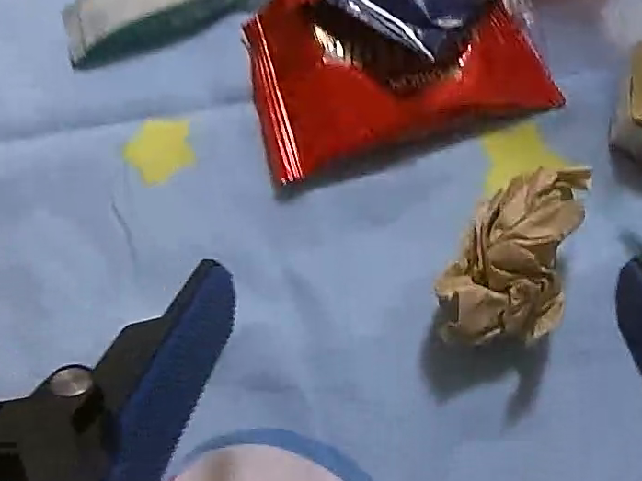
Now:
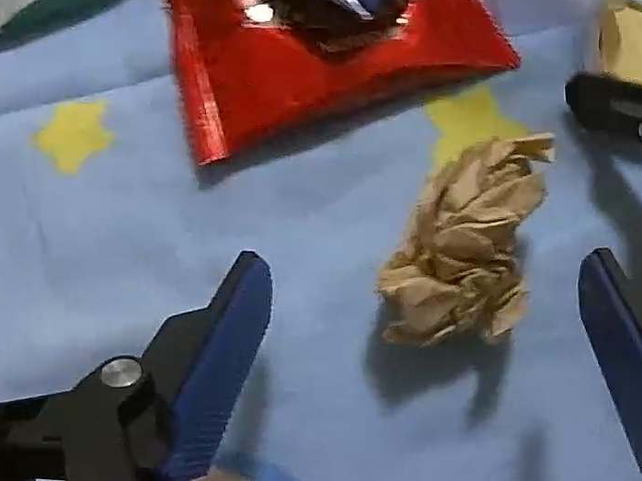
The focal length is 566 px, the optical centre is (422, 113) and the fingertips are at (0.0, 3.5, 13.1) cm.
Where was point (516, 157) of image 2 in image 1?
[559, 185]
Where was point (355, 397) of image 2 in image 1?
[411, 390]
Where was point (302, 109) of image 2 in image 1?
[372, 138]
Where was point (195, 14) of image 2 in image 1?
[273, 48]
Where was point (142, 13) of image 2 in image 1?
[224, 44]
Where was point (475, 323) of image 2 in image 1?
[520, 327]
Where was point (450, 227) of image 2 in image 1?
[501, 242]
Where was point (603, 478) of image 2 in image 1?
[628, 475]
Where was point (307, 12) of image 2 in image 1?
[377, 51]
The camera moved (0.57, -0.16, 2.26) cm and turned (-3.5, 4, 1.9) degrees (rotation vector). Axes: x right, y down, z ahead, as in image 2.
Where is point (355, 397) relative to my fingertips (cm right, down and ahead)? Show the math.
In image 1: (411, 390)
Lens distortion: large, but it mostly cancels out here
Without the rotation = (411, 390) rotated by (3.5, -4, -1.9) degrees = (381, 350)
Parallax in y = 350 - 397 = -47 px
Pixels from centre = 350 - 113 = 237 px
Depth = (focal length * move down - pixels from centre * move ahead) / parallax = (566 * (-0.16) - 237 * 2.26) / (-47) = (-90.56 - 535.62) / (-47) = -626.18 / (-47) = 13.3 cm
Right of the camera: about -1.7 cm
Down from the camera: about 7.4 cm
From the fingertips = (right, down, depth) - fingertips = (-1.7, 7.4, 13.3) - (0.0, 3.5, 13.1) = (-1.7, 3.9, 0.2) cm
Is that point where the fingertips would close? no
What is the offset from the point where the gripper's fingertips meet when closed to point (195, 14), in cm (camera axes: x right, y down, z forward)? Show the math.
In image 1: (273, 48)
Lens distortion: too large to triangulate
Estimated depth: about 17.7 cm
Right of the camera: about -7.6 cm
Down from the camera: about -3.3 cm
From the fingertips = (right, down, depth) - fingertips = (-7.6, -3.3, 17.7) - (0.0, 3.5, 13.1) = (-7.6, -6.8, 4.6) cm
Is that point where the fingertips would close? no
